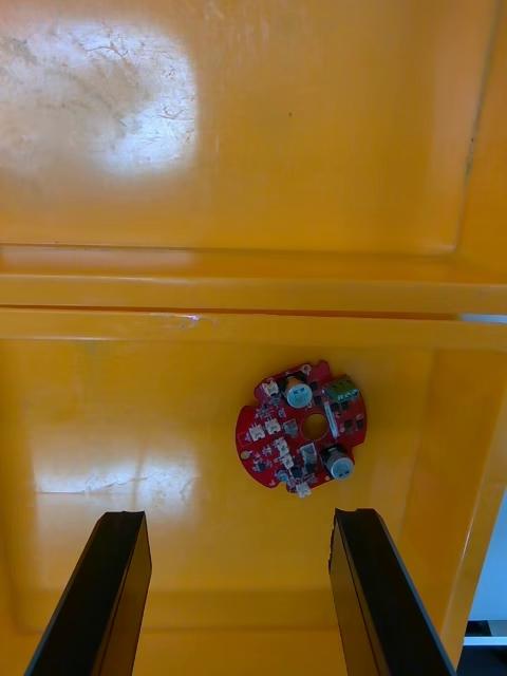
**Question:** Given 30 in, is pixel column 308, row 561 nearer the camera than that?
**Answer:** Yes.

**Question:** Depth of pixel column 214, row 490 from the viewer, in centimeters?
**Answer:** About 29.7 cm.

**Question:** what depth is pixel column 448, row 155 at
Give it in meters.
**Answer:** About 0.237 m.

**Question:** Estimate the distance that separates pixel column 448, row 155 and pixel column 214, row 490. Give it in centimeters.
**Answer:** About 26.3 cm.

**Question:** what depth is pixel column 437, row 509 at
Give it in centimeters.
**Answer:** About 26.8 cm.

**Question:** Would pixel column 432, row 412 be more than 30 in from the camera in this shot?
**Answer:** No.

